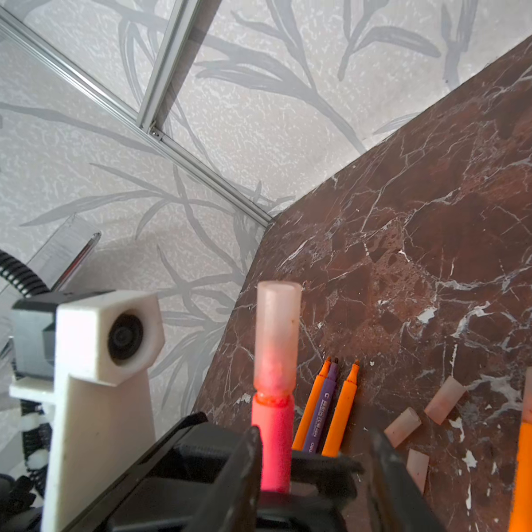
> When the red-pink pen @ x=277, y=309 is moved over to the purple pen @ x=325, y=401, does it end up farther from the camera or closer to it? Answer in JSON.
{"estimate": "farther"}
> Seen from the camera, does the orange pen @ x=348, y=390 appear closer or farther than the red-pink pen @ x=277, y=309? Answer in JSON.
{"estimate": "farther"}
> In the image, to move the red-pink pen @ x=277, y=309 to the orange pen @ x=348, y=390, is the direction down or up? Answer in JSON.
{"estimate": "down"}
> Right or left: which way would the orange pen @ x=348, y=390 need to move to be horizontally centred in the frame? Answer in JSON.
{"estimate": "left"}
